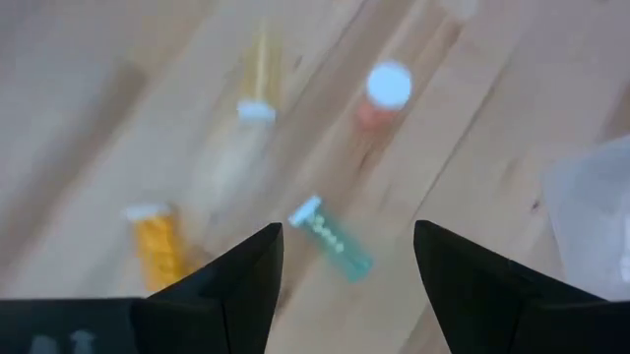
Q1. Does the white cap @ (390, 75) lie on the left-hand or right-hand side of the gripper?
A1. Right

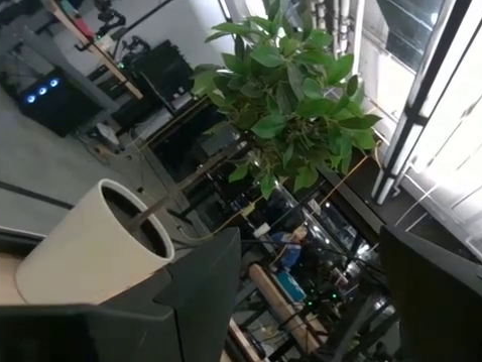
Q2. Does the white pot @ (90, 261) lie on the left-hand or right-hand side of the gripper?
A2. Left

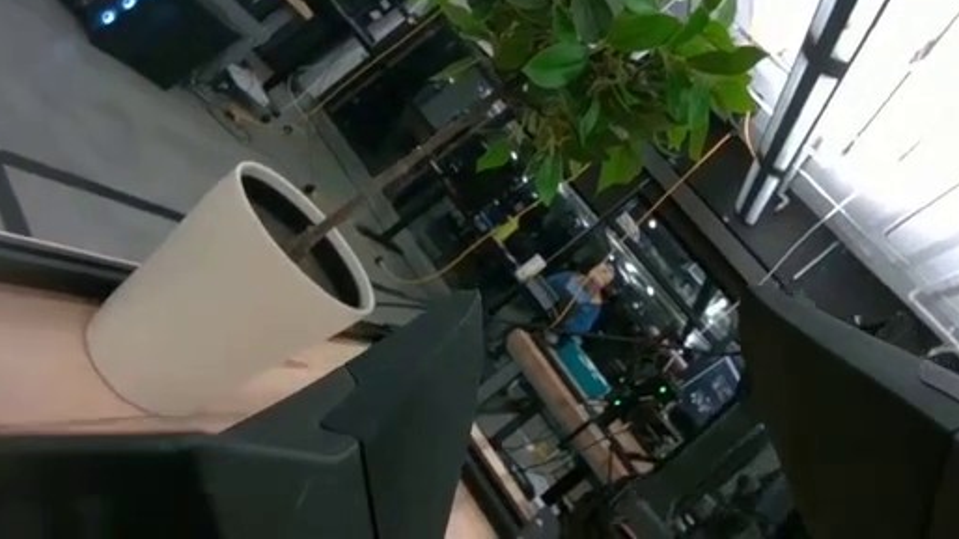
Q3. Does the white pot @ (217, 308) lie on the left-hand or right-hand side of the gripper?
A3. Left

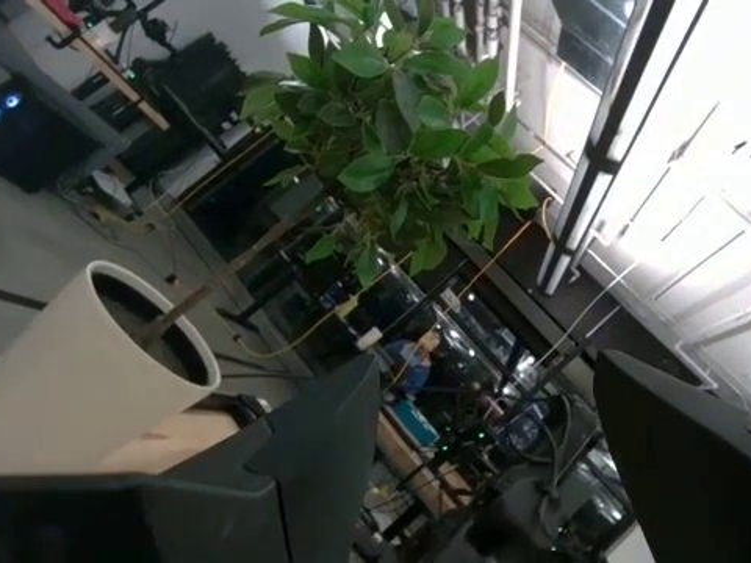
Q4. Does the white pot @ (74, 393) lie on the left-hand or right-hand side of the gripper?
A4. Left

